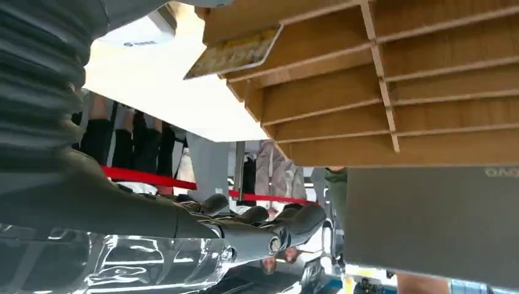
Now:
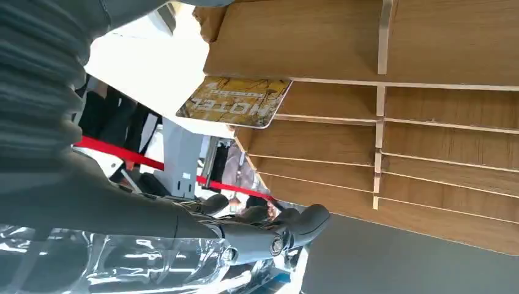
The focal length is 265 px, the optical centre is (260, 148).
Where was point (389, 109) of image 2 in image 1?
[379, 27]
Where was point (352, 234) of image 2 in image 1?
[385, 196]
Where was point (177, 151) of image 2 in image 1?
[205, 166]
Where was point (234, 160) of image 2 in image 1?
[264, 171]
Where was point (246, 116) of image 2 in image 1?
[244, 60]
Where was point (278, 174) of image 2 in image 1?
[296, 138]
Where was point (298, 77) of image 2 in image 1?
[285, 18]
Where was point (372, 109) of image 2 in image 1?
[364, 35]
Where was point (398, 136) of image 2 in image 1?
[397, 59]
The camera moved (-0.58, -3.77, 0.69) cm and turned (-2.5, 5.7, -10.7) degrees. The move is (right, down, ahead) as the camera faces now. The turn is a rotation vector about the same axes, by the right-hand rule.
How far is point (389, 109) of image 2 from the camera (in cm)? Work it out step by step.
Same point in image 1: (379, 27)
Lens distortion: small
Corrected for the turn = (379, 27) rotated by (2.5, -5.7, 10.7) degrees = (371, 40)
Parallax in y = 40 - 109 = -69 px
Pixels from centre = 40 - 148 = -108 px
Depth = (focal length * move down - pixels from centre * move ahead) / parallax = (265 * (-3.77) - (-108) * 0.69) / (-69) = (-999.05 - (-74.52)) / (-69) = -924.53 / (-69) = 13.4 cm
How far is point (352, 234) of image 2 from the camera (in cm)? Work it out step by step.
Same point in image 1: (385, 196)
Lens distortion: small
Corrected for the turn = (385, 196) rotated by (2.5, -5.7, 10.7) degrees = (344, 201)
Parallax in y = 201 - 234 = -33 px
Pixels from centre = 201 - 148 = 53 px
Depth = (focal length * move down - pixels from centre * move ahead) / parallax = (265 * (-3.77) - 53 * 0.69) / (-33) = (-999.05 - 36.57) / (-33) = -1035.62 / (-33) = 31.4 cm
